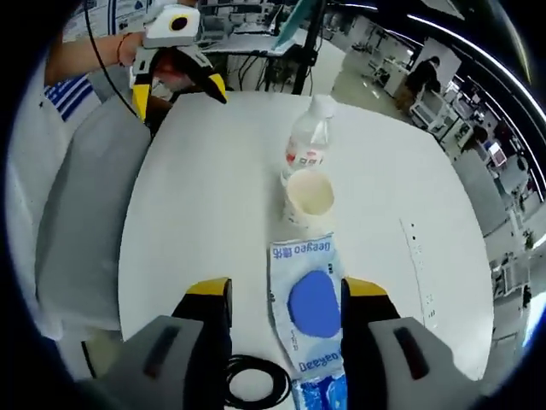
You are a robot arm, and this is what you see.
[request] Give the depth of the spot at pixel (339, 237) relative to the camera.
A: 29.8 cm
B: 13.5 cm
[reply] A
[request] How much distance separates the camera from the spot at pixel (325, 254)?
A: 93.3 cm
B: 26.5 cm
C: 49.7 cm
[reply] B
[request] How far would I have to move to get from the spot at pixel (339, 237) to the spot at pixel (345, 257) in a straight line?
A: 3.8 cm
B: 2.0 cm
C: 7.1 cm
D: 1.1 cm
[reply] A
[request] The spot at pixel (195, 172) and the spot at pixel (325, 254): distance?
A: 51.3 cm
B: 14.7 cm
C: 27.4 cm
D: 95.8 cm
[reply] C
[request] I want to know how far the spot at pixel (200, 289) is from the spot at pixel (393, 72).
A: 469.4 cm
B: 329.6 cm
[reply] A
